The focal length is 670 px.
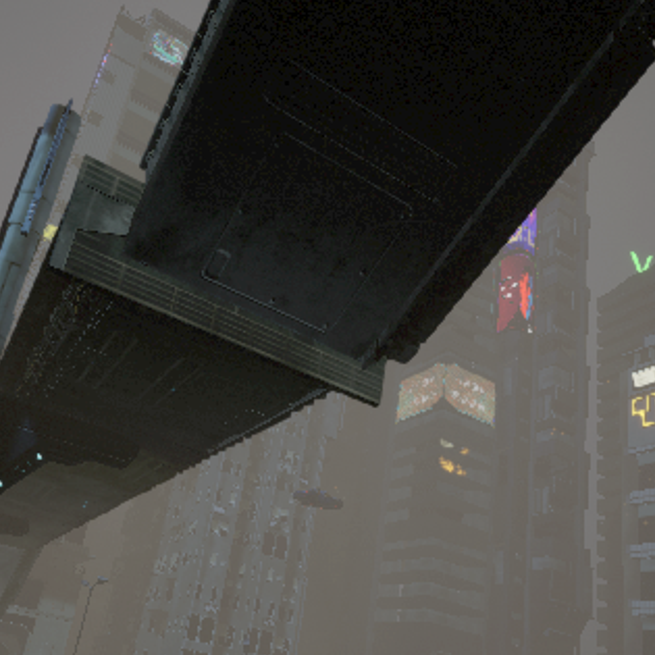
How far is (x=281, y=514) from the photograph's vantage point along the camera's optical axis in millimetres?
62346

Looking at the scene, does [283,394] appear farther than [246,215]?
Yes

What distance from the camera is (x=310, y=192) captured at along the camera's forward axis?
31.5ft

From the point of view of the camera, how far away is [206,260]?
9.78 m

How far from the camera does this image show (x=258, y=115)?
29.3ft

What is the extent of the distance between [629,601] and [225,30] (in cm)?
8022

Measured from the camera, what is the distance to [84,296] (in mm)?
10689

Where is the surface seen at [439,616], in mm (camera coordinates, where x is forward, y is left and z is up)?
(70312, -12273, -31791)

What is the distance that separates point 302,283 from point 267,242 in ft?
2.85

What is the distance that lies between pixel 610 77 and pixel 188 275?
20.2 ft

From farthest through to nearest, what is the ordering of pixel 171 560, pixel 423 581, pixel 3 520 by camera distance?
1. pixel 423 581
2. pixel 171 560
3. pixel 3 520

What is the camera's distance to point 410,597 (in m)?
71.4

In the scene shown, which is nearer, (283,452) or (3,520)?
(3,520)

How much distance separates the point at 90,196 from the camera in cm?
956

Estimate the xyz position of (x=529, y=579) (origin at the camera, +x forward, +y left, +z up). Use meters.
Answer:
(74.43, -22.70, -28.73)

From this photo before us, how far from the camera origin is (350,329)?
10.9 m

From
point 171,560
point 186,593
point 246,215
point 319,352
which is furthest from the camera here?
point 171,560

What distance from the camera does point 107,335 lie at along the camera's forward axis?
1113 centimetres

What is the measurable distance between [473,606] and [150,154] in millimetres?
73591

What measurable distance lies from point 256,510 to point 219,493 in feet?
16.5

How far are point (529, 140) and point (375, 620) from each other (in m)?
74.7

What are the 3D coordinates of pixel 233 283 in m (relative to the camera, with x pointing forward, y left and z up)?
(10.05, 1.43, 0.59)

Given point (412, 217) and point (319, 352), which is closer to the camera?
point (412, 217)
